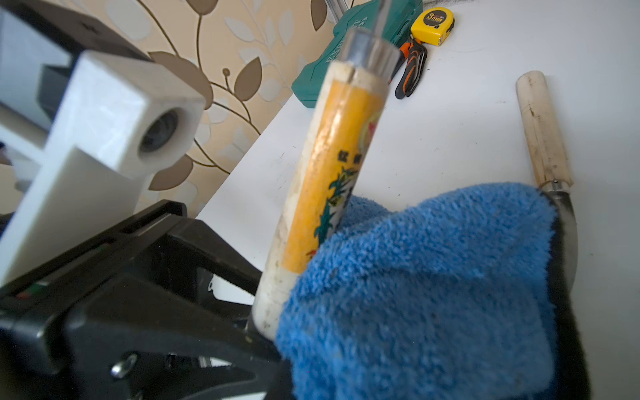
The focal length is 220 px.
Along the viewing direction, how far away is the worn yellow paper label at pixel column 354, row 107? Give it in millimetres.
69 millimetres.
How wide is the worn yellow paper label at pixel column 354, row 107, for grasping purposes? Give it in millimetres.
17 millimetres.
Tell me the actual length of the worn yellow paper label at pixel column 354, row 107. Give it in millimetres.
65 millimetres.
